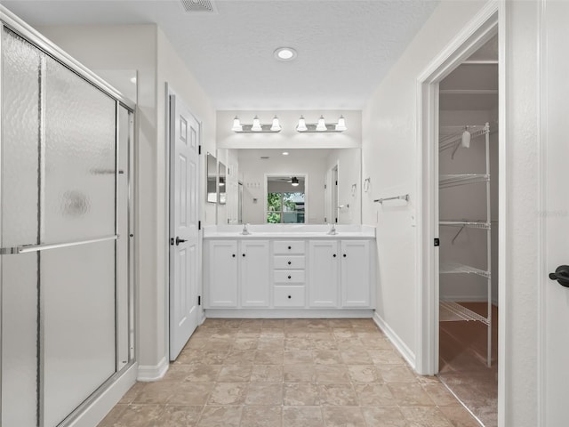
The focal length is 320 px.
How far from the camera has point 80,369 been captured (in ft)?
5.29

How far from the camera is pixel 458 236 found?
12.7 feet

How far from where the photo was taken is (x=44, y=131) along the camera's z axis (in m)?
1.36

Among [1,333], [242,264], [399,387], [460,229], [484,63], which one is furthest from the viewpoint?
[460,229]

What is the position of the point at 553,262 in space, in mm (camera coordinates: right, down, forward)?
(934, 171, 1110)

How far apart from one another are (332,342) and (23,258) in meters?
2.25

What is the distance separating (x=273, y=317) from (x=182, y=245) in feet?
4.43

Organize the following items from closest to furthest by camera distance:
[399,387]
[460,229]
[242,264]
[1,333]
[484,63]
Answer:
1. [1,333]
2. [399,387]
3. [484,63]
4. [242,264]
5. [460,229]

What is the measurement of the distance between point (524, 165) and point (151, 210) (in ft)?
6.60

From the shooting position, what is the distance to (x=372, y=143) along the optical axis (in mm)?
3281

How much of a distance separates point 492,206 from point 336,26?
305 cm

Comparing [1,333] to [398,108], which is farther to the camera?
[398,108]

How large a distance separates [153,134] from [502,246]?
2043 mm

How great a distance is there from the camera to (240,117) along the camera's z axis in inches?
150

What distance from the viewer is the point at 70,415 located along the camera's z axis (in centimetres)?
153

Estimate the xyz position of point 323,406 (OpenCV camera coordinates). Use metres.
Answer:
(0.22, 1.11, 1.84)

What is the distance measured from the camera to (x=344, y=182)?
12.3 feet

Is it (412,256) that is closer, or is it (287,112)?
(412,256)

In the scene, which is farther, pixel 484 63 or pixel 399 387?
pixel 484 63

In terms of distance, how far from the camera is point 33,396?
1.31 meters

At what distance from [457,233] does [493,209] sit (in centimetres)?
55

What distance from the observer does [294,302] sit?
330cm

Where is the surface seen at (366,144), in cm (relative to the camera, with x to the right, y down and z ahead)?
(91, -76, 354)
